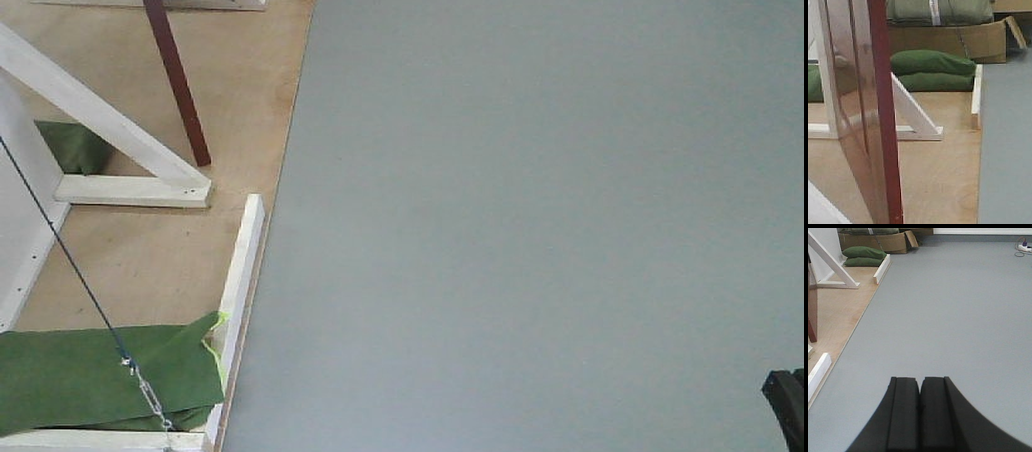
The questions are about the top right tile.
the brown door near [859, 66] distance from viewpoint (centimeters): 135.4
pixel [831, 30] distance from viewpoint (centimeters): 175.9
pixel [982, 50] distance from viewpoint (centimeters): 302.0
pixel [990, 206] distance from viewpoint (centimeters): 170.5
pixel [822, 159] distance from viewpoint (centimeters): 204.5
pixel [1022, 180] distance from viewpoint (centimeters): 184.1
